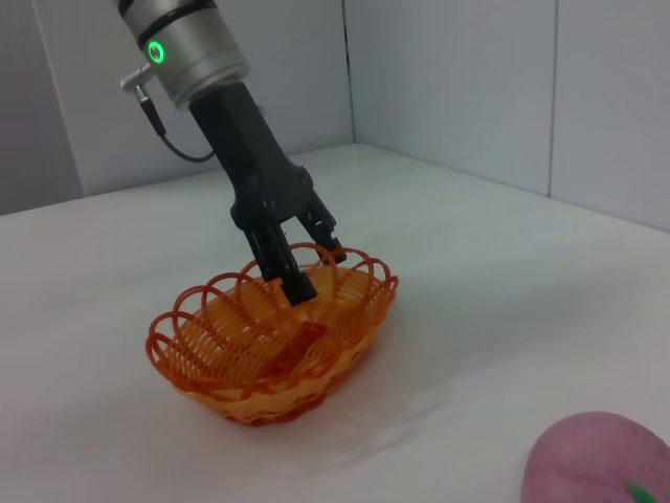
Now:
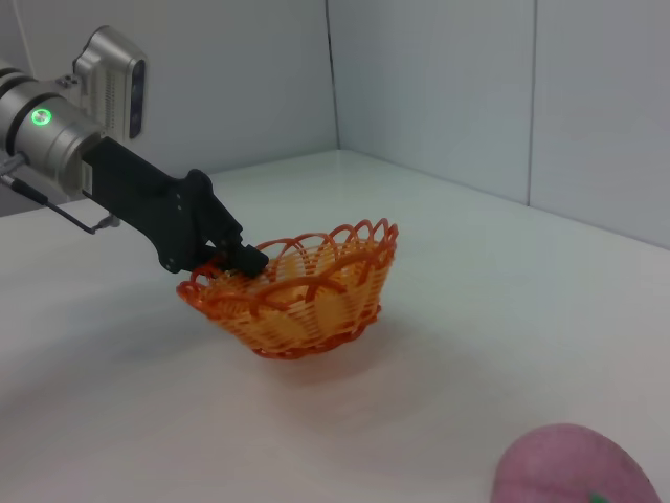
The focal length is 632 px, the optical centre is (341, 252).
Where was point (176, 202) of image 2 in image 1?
moved
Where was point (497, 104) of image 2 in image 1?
[517, 95]
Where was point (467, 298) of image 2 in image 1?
[490, 289]
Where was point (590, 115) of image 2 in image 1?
[613, 104]
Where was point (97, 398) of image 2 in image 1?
[122, 391]
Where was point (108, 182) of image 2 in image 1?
moved
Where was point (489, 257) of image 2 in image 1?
[511, 249]
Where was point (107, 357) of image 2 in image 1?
[130, 351]
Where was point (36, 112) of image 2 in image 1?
moved
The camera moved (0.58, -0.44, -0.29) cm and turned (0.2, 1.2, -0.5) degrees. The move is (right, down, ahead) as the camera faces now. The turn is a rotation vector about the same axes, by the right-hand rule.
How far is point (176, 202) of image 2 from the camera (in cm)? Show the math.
Match in image 1: it moved, so can't triangulate
Depth by eye: about 38.4 cm
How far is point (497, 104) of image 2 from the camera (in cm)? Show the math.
Match in image 1: (517, 95)
Lens distortion: small
With the camera's turn undone = (517, 95) rotated by (-0.2, -1.2, 0.5) degrees = (504, 100)
Disparity in x = 504 - 497 = 7 px, too small to triangulate
Depth by eye: about 66.0 cm
